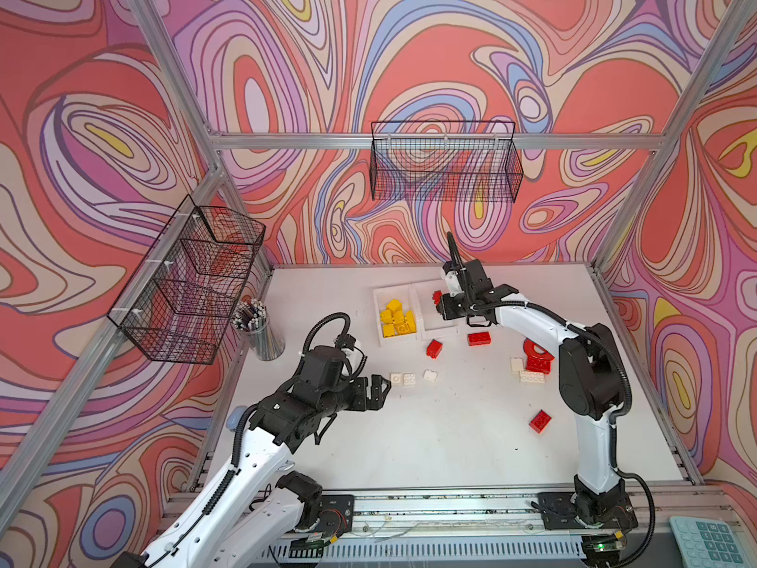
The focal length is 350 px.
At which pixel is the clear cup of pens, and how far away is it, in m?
(250, 317), 0.885 m
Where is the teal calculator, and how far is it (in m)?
(713, 544), 0.697 m
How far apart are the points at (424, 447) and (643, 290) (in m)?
0.791
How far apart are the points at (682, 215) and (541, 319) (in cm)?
58.0
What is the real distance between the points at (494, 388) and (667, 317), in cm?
50.3
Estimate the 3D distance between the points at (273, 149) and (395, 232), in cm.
43.8
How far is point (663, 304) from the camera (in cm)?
95.3
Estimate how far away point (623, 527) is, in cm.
72.5
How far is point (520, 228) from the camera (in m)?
1.191
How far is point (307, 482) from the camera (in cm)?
67.5
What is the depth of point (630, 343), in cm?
109.4
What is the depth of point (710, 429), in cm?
80.3
